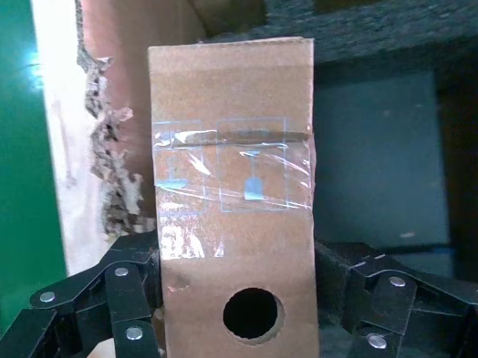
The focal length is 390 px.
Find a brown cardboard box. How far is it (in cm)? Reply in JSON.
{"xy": [230, 87], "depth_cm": 13.1}
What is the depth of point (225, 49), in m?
0.130
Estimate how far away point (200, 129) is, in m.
0.132
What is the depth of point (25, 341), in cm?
9.6
